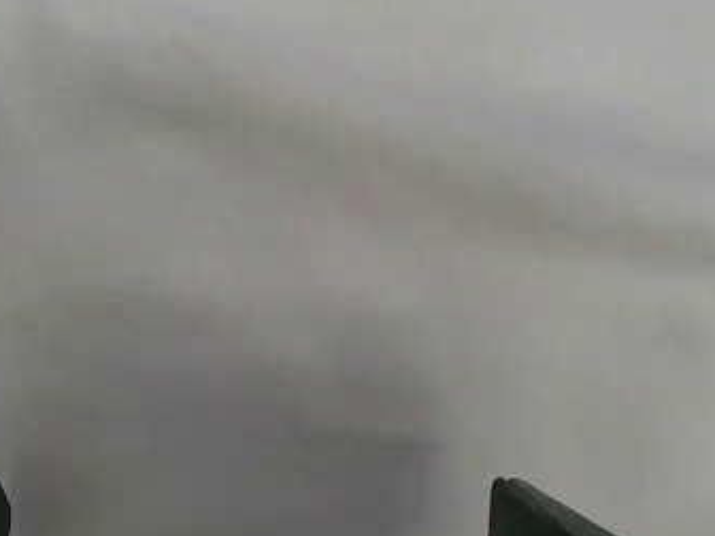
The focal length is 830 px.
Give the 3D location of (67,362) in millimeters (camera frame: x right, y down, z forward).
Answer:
(-54, 17, 149)

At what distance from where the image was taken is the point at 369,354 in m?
0.16

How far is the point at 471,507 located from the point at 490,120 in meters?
0.08

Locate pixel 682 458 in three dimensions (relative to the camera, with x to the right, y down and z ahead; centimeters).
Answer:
(6.9, 4.1, 17.8)

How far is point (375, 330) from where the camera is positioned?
16.1 cm

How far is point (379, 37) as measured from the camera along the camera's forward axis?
15.5 cm

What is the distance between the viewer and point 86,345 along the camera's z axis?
14.9 centimetres

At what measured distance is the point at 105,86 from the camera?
0.479 feet

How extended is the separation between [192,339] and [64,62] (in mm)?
53

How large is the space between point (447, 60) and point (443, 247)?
34 mm

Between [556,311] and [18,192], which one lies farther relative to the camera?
[556,311]

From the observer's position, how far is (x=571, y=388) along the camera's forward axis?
0.561ft

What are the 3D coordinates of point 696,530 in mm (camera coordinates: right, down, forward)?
(74, 57, 181)

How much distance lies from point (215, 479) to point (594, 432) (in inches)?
3.09

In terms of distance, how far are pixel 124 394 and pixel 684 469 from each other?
118 mm

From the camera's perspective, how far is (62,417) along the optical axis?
5.90 inches

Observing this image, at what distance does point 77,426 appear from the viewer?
0.494 ft

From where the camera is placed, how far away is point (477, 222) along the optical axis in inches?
6.42

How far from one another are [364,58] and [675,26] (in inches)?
2.38
